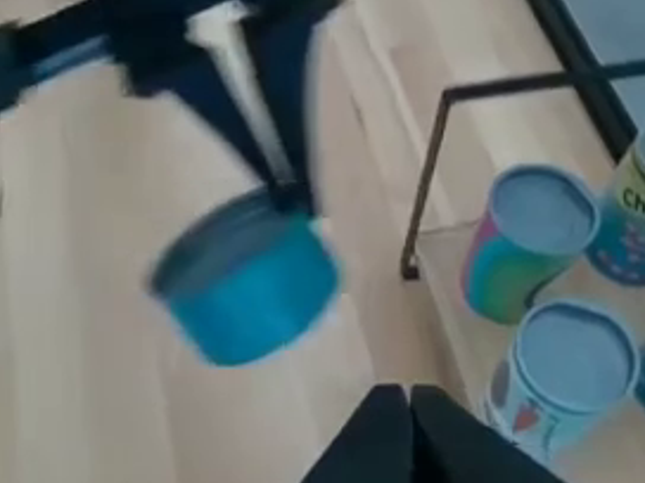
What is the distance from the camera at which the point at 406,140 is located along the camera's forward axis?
633 millimetres

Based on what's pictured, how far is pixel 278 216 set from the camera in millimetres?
265

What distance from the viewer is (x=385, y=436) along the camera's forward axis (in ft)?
0.281

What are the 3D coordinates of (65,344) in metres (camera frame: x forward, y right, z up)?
(0.518, -0.175, -0.071)

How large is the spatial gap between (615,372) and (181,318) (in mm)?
240

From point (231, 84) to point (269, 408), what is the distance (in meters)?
0.301

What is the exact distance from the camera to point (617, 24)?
6.560ft

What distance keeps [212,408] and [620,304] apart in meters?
0.277

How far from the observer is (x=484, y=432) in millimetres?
88

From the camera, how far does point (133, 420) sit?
0.490 metres

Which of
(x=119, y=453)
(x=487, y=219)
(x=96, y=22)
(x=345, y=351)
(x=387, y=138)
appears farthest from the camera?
(x=387, y=138)

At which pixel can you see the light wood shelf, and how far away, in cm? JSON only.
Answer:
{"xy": [636, 455], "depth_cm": 44.8}

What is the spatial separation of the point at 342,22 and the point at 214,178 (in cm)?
20.7

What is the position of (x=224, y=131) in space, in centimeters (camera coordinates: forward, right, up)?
(25.2, -3.2, 3.5)

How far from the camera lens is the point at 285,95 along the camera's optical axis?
0.827ft

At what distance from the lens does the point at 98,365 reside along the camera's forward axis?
51.0 centimetres

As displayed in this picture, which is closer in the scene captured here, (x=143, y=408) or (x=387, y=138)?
(x=143, y=408)

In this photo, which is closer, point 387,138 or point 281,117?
point 281,117
